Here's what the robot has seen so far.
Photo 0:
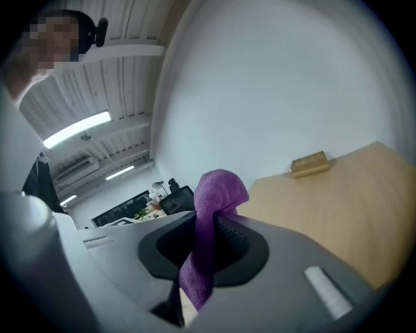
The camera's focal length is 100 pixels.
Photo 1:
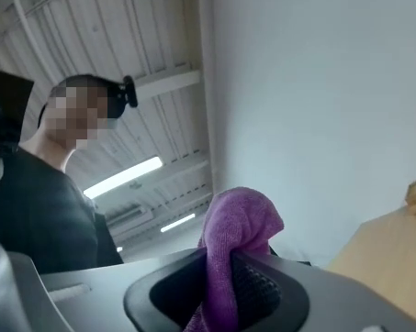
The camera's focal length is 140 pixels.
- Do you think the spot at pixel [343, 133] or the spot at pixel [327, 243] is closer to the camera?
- the spot at pixel [343, 133]
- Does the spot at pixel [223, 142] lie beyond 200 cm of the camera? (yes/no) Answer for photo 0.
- no
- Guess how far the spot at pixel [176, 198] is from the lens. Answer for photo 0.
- 116.1 cm
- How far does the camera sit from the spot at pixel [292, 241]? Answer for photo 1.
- 119.6 cm
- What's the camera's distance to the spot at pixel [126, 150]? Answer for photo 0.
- 269.1 cm
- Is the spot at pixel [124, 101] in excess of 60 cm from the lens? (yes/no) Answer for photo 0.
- yes
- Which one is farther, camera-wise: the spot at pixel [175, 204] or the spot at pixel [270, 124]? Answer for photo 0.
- the spot at pixel [175, 204]
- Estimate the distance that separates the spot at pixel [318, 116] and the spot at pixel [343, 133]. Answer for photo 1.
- 16.0 cm
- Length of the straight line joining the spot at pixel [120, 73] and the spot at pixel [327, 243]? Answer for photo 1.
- 242.4 cm
